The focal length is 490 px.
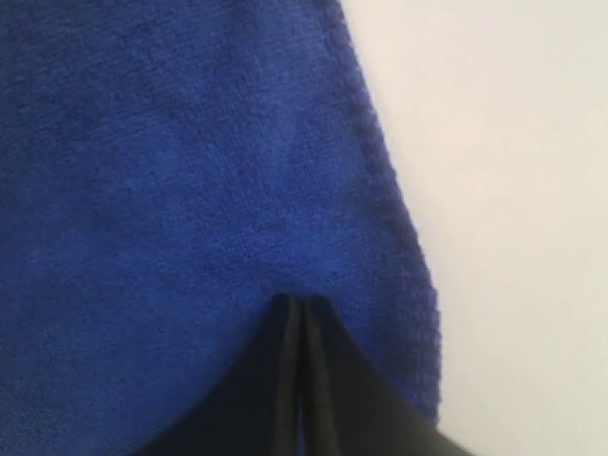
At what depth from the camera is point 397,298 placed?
0.380 feet

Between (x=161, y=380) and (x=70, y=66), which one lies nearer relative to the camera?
(x=70, y=66)

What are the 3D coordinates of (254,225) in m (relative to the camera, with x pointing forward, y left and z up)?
(0.106, 0.011, 0.001)

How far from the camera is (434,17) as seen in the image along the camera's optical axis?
0.333ft

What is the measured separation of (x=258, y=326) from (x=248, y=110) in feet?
0.161

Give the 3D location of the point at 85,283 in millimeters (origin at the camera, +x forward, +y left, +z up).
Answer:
(105, 46, -12)

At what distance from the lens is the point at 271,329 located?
98mm

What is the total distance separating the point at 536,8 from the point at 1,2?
0.345 feet

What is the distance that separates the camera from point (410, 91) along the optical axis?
10.6 centimetres

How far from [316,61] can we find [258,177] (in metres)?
0.027

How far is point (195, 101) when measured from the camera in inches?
3.84

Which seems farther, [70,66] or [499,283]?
[499,283]

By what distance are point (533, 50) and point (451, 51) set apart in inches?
0.72

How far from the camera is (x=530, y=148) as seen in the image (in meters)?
0.112

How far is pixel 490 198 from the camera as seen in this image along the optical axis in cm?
11.5

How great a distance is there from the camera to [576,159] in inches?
4.51

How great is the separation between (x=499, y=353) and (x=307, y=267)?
2.21 inches

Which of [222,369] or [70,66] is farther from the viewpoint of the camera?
[222,369]

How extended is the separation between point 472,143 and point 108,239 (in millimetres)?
82

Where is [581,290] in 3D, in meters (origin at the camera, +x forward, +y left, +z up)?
(0.125, -0.069, -0.015)

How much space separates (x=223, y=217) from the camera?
105 millimetres
